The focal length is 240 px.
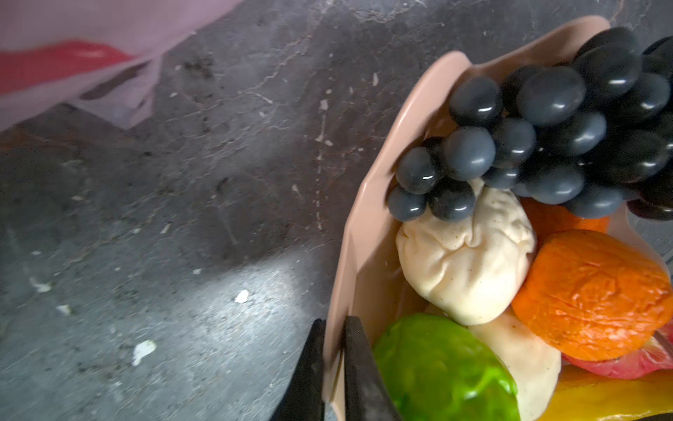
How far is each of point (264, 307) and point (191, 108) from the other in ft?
0.351

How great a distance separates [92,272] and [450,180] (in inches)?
6.74

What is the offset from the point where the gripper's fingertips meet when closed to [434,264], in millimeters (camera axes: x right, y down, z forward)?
(49, -24, 19)

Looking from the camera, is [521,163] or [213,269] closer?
[521,163]

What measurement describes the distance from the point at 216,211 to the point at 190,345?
70 millimetres

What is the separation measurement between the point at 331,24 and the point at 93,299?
0.179m

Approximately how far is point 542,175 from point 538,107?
0.087 feet

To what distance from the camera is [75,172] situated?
0.104 meters

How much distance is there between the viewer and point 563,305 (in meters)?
0.102

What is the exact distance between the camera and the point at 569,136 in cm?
9.1

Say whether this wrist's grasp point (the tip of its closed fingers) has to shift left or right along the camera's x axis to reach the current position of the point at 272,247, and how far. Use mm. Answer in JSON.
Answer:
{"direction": "left", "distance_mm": 35}

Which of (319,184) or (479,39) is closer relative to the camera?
(319,184)

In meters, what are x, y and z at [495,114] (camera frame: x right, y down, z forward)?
(0.068, -0.035, 0.099)

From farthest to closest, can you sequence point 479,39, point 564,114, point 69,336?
point 479,39 → point 69,336 → point 564,114

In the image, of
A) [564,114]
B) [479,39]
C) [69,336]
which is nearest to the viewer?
[564,114]

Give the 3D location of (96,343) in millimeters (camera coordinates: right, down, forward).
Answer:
(-115, 63, 114)

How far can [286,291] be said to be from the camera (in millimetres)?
142

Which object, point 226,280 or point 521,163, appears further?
point 226,280

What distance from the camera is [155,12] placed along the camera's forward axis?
0.107m

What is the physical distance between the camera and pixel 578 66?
0.093 m

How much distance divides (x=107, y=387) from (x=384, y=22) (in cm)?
24.0

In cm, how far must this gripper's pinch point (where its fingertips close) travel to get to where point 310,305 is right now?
5.7

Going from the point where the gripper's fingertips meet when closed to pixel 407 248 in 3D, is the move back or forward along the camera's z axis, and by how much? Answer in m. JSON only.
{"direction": "forward", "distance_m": 0.028}

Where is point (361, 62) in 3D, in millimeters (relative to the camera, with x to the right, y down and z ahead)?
(16, -80, 142)

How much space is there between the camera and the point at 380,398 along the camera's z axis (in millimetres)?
63

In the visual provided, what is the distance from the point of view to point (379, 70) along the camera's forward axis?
0.147 m

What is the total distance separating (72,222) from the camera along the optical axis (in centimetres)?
10.6
